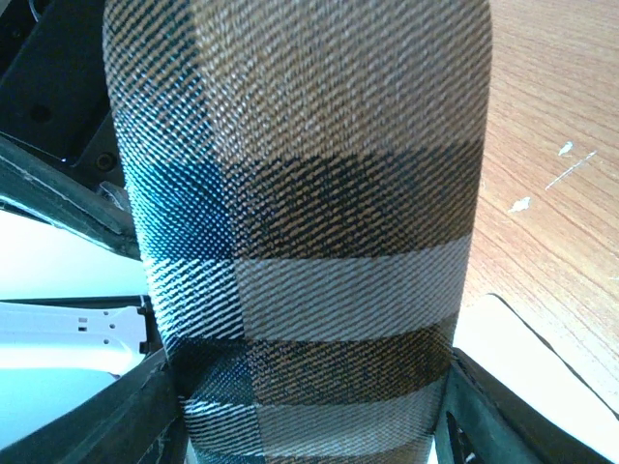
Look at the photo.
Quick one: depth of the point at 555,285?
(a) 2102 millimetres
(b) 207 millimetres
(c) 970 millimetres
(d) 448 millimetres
b
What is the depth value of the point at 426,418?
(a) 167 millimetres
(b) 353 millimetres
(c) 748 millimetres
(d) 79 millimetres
d
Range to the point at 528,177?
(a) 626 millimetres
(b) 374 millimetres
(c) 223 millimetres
c
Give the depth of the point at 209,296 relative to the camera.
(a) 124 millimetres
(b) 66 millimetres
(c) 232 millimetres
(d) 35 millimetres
b
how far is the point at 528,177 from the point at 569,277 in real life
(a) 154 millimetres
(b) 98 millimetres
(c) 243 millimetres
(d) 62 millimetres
d
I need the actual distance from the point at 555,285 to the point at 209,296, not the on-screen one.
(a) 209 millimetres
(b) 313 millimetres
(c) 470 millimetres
a
